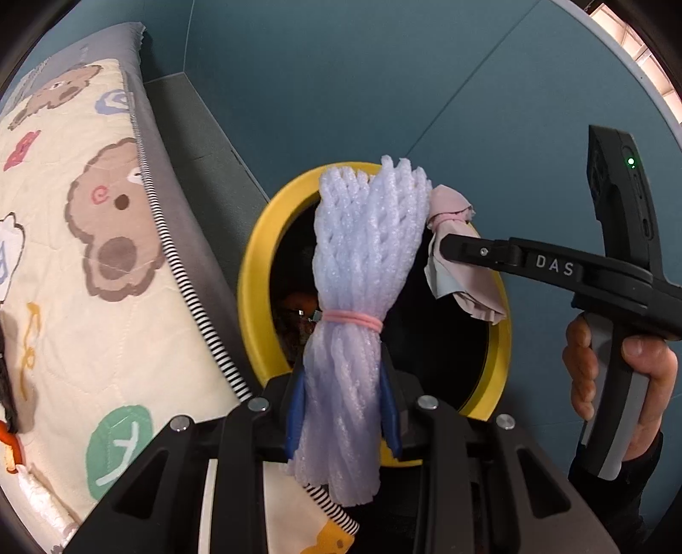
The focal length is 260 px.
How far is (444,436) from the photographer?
6.0 cm

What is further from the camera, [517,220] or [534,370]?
[534,370]

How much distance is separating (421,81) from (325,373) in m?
0.409

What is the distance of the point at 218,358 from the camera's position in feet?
0.512

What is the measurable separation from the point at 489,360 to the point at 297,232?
232mm

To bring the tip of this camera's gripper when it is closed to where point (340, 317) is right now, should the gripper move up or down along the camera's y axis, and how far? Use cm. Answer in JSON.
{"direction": "up", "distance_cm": 2.4}

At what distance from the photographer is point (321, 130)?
48.8 centimetres

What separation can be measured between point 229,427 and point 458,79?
420mm

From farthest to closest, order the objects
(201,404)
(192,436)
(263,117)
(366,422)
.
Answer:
(263,117) → (201,404) → (366,422) → (192,436)

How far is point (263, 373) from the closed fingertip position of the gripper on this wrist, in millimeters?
46

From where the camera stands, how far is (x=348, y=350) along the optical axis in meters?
0.098

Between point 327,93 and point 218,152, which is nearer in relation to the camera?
point 327,93

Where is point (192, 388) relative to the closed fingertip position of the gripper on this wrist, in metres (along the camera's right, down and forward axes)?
(-0.095, 0.029, 0.011)

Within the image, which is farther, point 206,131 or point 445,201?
point 206,131

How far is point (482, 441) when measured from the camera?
2.47 inches

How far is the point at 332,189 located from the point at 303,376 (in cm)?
8.3

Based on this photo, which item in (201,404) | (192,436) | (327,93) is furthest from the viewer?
(327,93)

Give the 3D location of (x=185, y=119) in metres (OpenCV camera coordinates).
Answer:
(-0.678, -0.740, 0.812)

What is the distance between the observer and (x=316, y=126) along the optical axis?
49.3cm

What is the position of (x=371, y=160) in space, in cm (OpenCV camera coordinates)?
(5.7, -24.0, 44.0)

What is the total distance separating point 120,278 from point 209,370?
0.328 feet

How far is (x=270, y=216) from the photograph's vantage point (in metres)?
0.175

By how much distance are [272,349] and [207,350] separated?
0.049 meters

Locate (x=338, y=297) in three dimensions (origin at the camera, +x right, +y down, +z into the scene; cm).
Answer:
(-0.1, 0.3, 10.7)

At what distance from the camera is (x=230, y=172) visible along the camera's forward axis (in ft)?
2.646

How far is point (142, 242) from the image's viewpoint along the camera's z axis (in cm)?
16.0

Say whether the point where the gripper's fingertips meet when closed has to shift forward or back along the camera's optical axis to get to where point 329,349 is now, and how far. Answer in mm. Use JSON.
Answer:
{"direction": "back", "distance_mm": 30}
